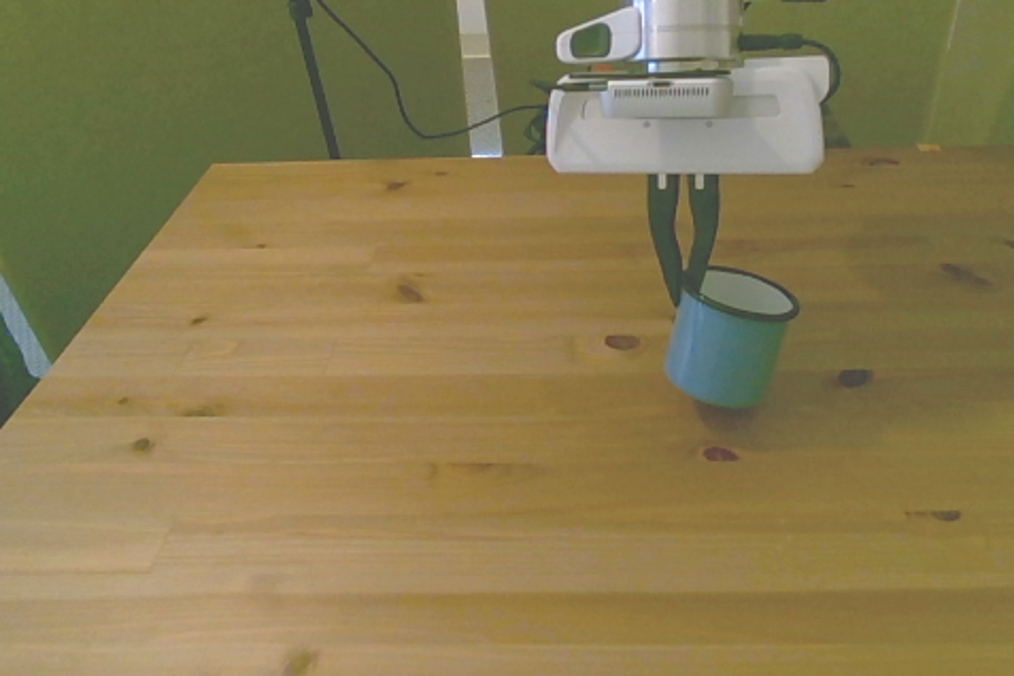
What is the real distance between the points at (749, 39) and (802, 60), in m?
0.039
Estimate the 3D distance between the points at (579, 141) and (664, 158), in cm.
6.5
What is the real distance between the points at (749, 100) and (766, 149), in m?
0.036
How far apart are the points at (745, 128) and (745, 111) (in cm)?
1.2
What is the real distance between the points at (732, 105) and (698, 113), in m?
0.024
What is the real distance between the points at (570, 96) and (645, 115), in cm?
5.7
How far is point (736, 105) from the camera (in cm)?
58.1
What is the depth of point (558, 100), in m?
0.611
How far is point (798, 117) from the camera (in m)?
0.567
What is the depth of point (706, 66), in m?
0.579
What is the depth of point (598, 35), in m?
0.585
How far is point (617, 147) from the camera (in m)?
0.608
